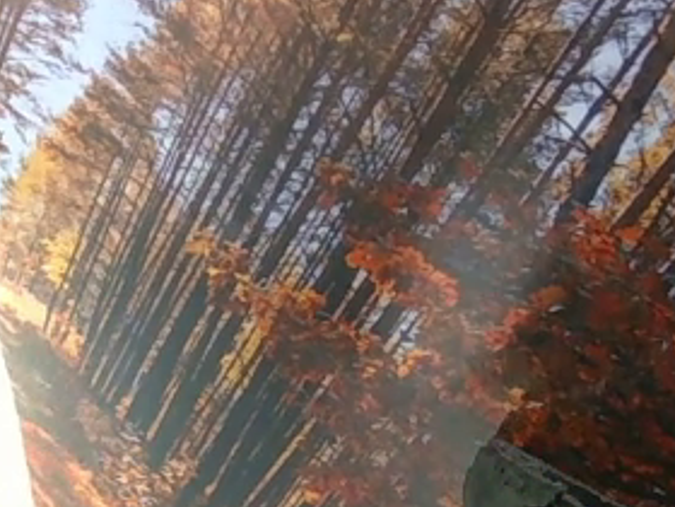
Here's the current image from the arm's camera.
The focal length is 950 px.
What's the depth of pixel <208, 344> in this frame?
17.9 cm

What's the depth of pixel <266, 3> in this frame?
16.0 cm

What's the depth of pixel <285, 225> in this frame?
16.7 cm

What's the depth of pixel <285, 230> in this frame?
16.7 cm

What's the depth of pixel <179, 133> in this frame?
17.3 cm

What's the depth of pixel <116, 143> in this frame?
18.0 cm

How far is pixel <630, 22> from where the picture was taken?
13.7 cm

